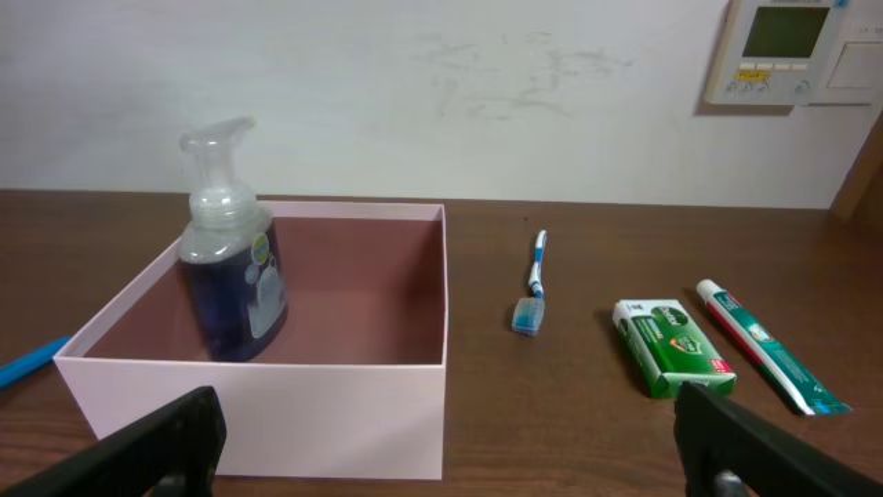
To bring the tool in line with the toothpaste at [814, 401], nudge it right.
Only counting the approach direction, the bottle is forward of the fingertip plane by 0.20 metres.
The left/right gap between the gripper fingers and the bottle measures 0.14 metres left.
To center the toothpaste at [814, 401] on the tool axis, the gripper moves 0.26 metres right and 0.15 metres down.
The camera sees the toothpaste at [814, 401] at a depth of 0.31 metres.
